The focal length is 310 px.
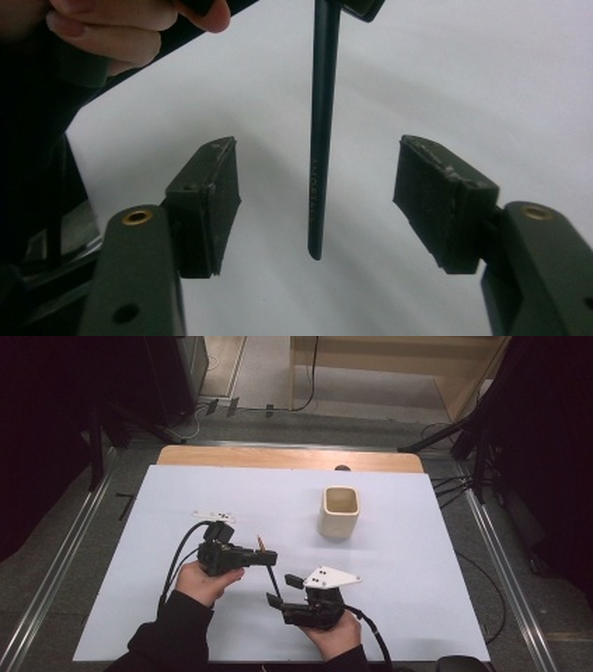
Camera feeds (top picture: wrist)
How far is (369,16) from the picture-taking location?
0.278ft

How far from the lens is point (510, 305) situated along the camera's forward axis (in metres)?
0.06

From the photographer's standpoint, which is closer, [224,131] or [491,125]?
[491,125]

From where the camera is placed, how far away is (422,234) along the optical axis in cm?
9.1

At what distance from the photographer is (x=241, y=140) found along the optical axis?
254mm

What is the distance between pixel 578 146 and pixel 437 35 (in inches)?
6.02

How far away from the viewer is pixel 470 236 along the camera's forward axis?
0.251 feet

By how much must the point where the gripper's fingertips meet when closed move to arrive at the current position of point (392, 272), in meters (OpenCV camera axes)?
(0.039, 0.046, 0.039)

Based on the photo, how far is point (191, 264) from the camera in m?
0.08

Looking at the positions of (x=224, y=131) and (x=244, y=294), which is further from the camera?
(x=224, y=131)

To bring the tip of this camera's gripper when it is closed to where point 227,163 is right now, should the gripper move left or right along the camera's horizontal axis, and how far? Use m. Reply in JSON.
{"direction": "left", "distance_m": 0.030}

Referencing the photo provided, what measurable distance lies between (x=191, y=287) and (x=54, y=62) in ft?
0.44

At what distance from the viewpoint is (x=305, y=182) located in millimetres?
205

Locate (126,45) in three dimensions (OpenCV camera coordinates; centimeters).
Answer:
(-7.7, -5.5, 13.7)

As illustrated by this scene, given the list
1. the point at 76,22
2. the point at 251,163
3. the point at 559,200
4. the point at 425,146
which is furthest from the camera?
the point at 251,163

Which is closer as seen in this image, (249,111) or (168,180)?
(168,180)

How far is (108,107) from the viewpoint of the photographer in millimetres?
368

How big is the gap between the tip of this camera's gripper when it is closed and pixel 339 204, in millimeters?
77

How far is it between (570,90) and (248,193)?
0.721 feet

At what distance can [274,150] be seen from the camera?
0.769 ft

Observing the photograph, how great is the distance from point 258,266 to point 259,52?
0.26 m

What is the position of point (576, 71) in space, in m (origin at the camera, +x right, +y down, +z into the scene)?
(0.186, -0.063, 0.200)

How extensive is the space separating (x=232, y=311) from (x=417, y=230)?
11.4cm

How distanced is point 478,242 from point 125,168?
28.5 centimetres

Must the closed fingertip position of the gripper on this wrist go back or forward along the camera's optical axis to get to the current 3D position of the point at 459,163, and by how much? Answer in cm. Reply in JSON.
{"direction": "back", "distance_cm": 2.8}

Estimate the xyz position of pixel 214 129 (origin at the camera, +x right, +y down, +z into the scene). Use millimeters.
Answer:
(-73, -34, 274)

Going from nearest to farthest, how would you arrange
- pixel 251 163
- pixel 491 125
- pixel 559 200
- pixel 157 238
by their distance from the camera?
pixel 157 238, pixel 559 200, pixel 491 125, pixel 251 163
